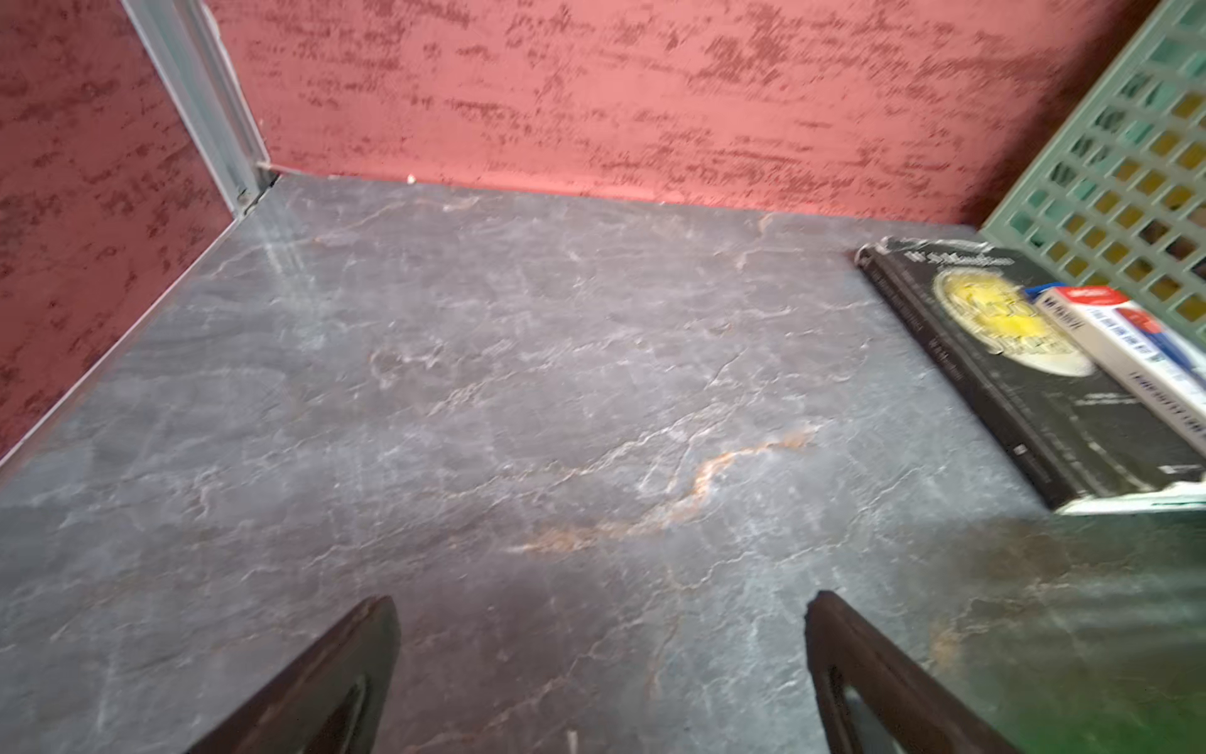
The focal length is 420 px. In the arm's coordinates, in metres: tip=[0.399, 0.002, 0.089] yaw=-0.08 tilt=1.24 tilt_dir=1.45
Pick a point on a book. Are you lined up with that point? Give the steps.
Book: pixel (1074, 412)
Where the gripper would land, going straight down: (574, 688)
Error right in the image ≈ 0.289 m
Error up in the image ≈ 0.127 m
Image right, in the arm's axes = (cos(yaw), sin(yaw)) = (cos(-0.08), sin(-0.08)) = (0.997, -0.080)
Image up, in the arm's axes = (-sin(yaw), cos(yaw)) = (0.080, 0.997)
Move = error right × image right + error up × image up = 0.289 × (0.997, -0.080) + 0.127 × (0.080, 0.997) = (0.298, 0.103) m
New position = tip + move = (0.399, 0.002) + (0.298, 0.103) = (0.697, 0.105) m
Distance to move = √(0.298² + 0.103²) = 0.315 m
Lined up (within 0.02 m)? 0.315 ≥ 0.02, so no
